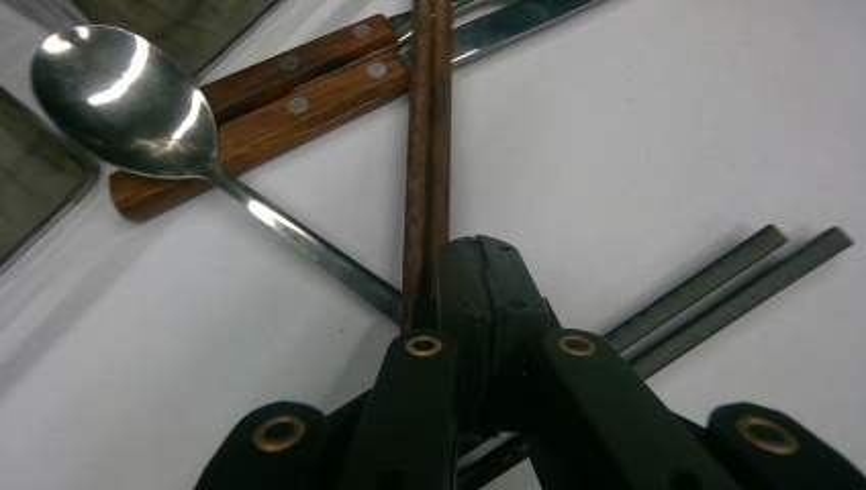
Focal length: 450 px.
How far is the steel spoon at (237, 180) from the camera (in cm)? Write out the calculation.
Physical size ~ 11.5 cm
Edge pixels: (43, 41), (398, 295)
Apparent size = sqrt((398 - 43)**2 + (295 - 41)**2) = 437 px
Distance from the camera = focal length * physical size / apparent size = 450 * 11.5 / 437 = 11.8 cm
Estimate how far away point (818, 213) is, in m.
0.13
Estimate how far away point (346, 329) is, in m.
0.12
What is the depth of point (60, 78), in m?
0.12
